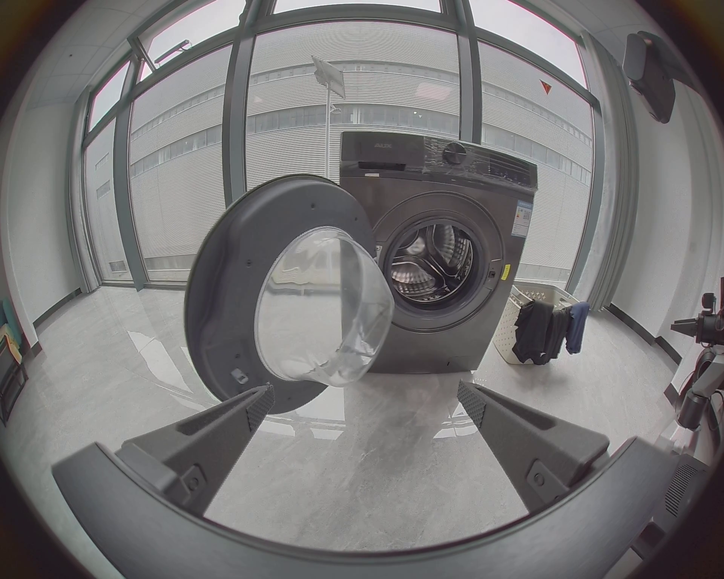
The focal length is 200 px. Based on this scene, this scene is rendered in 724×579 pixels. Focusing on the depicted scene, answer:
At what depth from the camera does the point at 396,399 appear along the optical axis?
678 millimetres

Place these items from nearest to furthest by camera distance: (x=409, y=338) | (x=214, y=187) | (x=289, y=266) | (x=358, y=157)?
(x=289, y=266) → (x=358, y=157) → (x=409, y=338) → (x=214, y=187)

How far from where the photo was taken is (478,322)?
643mm

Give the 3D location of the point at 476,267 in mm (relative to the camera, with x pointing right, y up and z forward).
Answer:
(374, 72, 583)

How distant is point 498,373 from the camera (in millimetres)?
753

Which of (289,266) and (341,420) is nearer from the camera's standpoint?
(289,266)

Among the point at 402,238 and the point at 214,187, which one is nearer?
the point at 402,238

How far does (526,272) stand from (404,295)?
1.484 metres

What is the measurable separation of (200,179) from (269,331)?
1.513 meters

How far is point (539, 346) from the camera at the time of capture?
0.623 metres

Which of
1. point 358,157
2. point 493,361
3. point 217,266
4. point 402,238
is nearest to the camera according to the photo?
point 217,266

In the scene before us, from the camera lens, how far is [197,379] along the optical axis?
66.0 cm

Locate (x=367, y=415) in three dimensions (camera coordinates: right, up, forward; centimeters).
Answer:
(2.2, -44.3, 61.5)

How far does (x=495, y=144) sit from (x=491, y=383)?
147.4cm

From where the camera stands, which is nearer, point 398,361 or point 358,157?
point 358,157

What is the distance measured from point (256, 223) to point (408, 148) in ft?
1.405

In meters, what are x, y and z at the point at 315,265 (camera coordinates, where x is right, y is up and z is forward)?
(-0.075, 0.039, 0.317)

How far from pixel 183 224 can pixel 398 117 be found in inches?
67.79

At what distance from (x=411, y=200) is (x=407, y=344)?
1.602ft

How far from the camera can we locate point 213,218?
1163 millimetres

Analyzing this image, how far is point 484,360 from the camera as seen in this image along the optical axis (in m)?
0.838

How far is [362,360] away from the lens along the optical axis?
1.333ft

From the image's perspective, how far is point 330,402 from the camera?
65.8 cm
